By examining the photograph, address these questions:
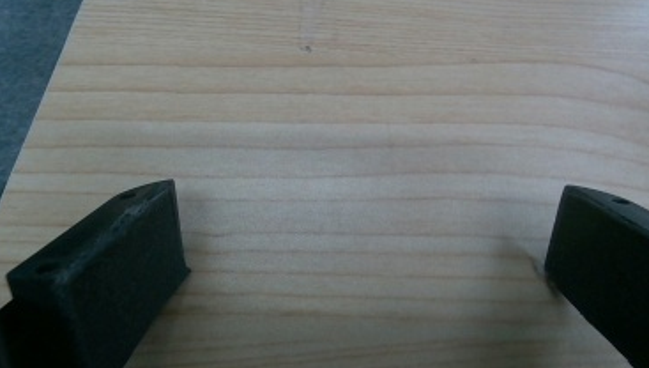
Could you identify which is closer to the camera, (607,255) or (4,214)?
(607,255)

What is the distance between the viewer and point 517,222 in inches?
4.03

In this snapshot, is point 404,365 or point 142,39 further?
point 142,39

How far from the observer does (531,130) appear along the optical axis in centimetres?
11.4

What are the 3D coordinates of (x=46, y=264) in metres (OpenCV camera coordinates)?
(-0.041, 0.012, 0.057)

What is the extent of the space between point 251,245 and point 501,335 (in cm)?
6.5

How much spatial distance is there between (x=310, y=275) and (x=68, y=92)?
3.73 inches

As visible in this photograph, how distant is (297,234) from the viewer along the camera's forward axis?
0.334 ft

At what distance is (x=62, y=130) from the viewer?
115 mm

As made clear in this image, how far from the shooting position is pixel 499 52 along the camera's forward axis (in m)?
0.127

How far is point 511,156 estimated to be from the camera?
110 mm

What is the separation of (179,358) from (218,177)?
47 millimetres

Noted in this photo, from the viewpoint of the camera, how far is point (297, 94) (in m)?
0.119

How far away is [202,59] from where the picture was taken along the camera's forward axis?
124 millimetres

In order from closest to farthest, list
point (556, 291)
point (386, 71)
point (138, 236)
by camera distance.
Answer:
point (138, 236) < point (556, 291) < point (386, 71)

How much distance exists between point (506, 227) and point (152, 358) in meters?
0.094

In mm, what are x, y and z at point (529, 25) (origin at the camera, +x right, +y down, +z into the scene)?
(72, -55, 132)

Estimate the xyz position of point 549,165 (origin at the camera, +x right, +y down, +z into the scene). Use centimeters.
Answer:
(6.4, -0.5, 10.9)

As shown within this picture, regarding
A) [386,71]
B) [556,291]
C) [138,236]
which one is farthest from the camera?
[386,71]

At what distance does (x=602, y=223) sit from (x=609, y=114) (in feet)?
0.207

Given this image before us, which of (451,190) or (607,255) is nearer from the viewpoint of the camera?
(607,255)

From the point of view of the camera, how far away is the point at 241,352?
90 millimetres

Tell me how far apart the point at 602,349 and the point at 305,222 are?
3.05 inches
